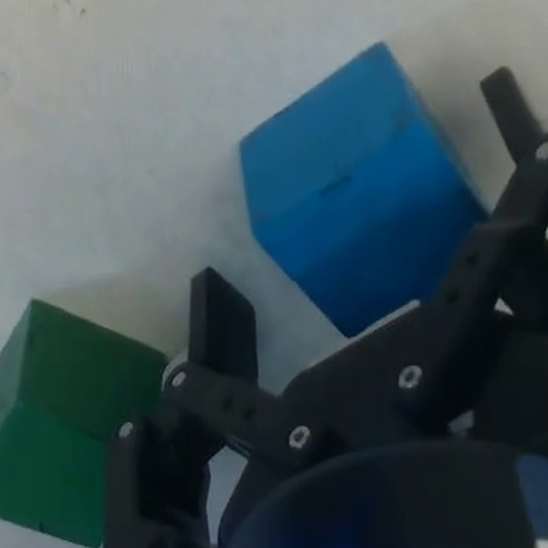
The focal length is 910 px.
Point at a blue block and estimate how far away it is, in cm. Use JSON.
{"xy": [364, 207], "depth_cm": 22.4}
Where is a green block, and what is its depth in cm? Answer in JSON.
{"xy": [70, 379], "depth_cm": 27.6}
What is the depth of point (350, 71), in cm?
24.8
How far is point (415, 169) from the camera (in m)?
0.219
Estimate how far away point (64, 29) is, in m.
0.243
